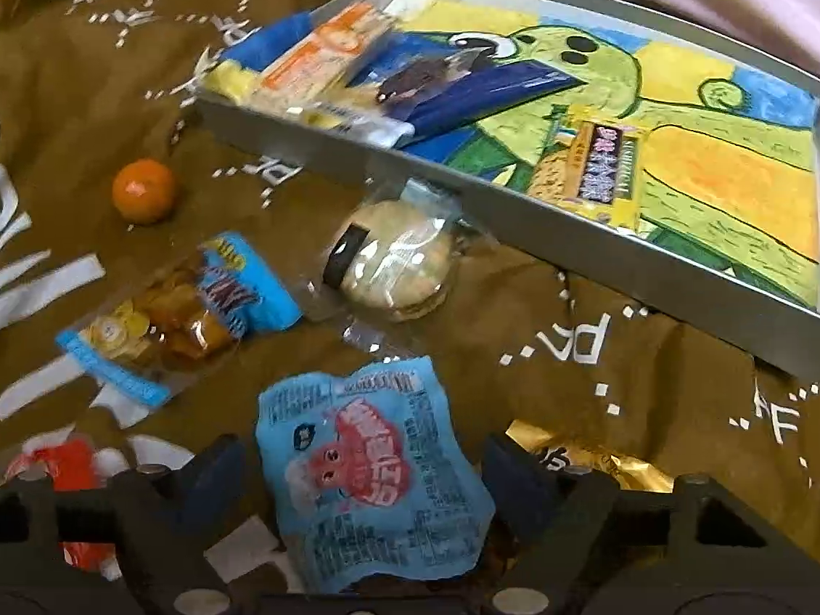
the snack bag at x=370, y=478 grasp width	5.8 cm.
